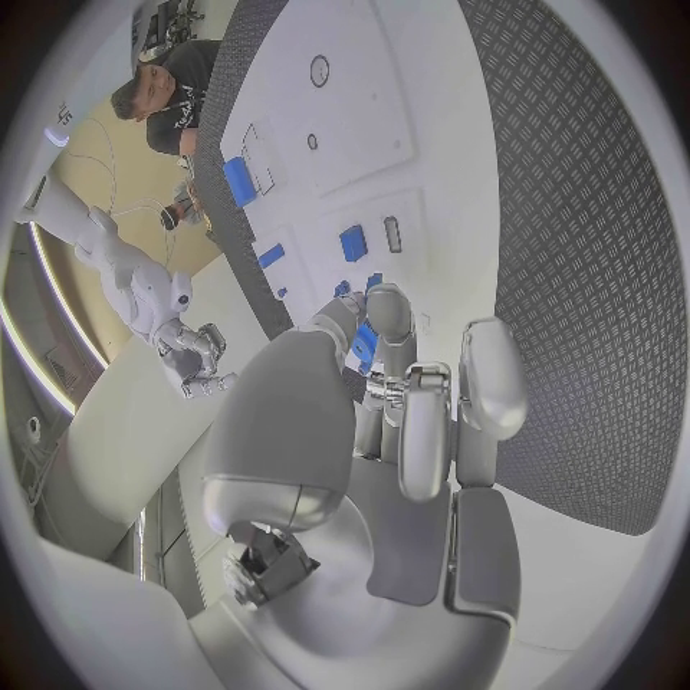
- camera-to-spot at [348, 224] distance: 0.165 m.
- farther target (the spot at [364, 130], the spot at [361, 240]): The spot at [361, 240].
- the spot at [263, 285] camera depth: 0.458 m.
